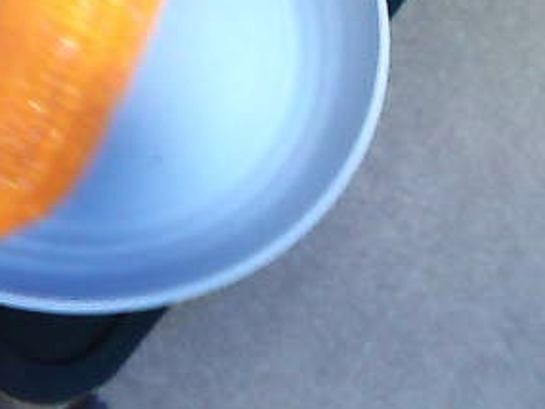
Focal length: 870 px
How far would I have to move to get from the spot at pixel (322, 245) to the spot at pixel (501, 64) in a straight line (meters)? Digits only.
0.115
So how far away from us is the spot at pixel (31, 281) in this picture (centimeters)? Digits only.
27.8
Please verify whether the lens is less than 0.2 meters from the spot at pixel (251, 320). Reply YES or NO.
NO
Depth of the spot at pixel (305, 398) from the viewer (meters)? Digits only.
0.315
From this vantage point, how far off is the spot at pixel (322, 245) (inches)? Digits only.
12.9
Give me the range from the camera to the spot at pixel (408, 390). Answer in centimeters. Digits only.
32.4
